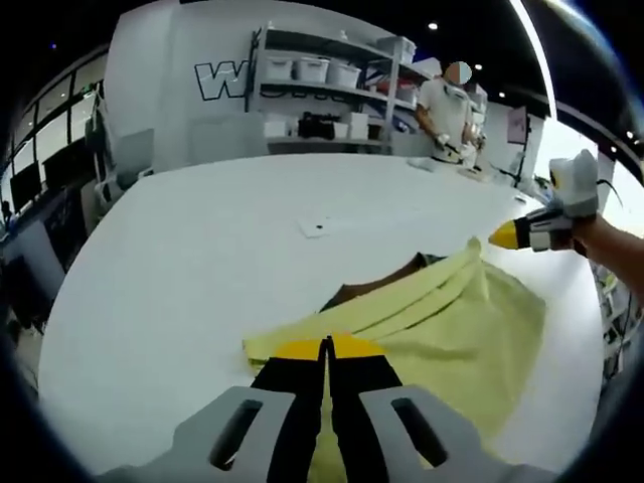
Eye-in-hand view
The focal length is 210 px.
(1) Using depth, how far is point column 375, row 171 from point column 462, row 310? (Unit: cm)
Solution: 59.1
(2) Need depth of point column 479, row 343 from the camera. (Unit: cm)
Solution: 15.0
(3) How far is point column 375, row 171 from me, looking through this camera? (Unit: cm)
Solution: 69.1
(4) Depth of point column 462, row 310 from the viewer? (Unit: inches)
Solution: 7.5
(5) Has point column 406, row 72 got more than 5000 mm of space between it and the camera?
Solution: Nope
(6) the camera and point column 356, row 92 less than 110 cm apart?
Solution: Nope
